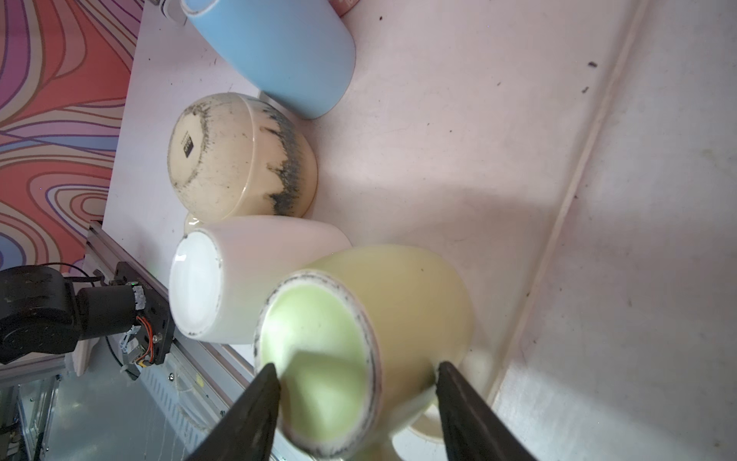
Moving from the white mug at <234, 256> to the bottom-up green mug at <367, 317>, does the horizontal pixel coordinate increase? Yes
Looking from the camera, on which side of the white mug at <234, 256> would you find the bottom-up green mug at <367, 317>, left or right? Right
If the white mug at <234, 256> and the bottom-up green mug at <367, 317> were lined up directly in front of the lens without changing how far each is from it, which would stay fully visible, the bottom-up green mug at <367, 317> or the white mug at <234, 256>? The bottom-up green mug
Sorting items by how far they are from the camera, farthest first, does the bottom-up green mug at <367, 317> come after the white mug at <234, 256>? Yes
